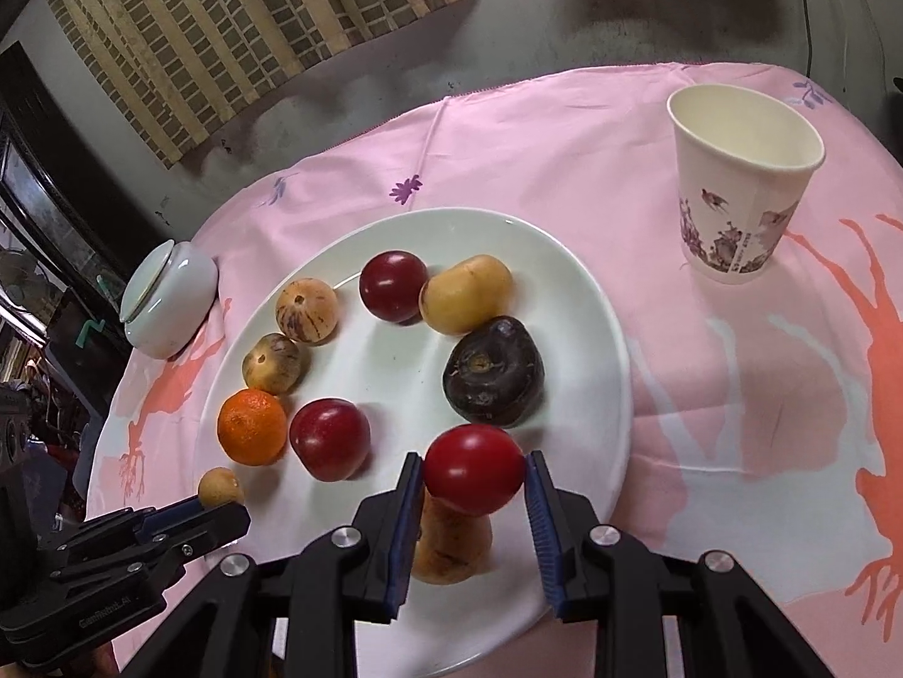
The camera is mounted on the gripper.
Determine the distance from the red fruit seen at column 474, row 468 to the cup seen at column 743, row 182. Report lengths in inches.
=> 5.6
I'm curious how wide the dark fruit seen at column 494, row 371 is. Report lengths in inches.
=> 1.8
what depth is the red fruit seen at column 474, row 468 at
Report lengths in inches.
=> 4.6
Estimate depth: the cup. Report lengths in inches.
=> 4.3
What is the Euclidean distance between the speckled fruit seen at column 447, row 550 and the dark fruit seen at column 494, row 371 (inches)?
=> 2.9
